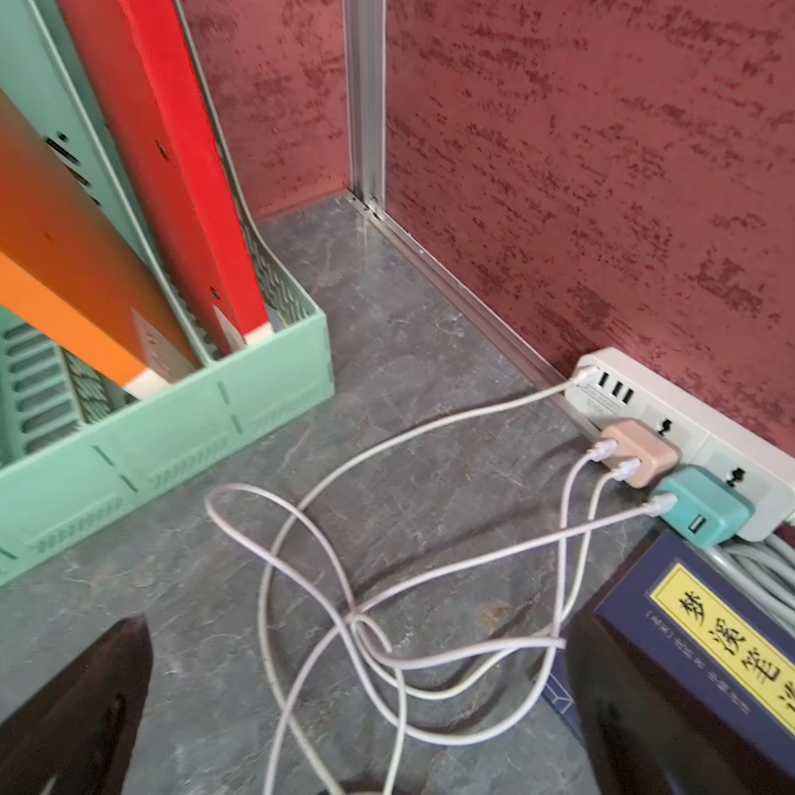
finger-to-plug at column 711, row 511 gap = 0.279 m.
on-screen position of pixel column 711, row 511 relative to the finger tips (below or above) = Above.
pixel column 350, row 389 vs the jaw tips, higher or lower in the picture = Higher.
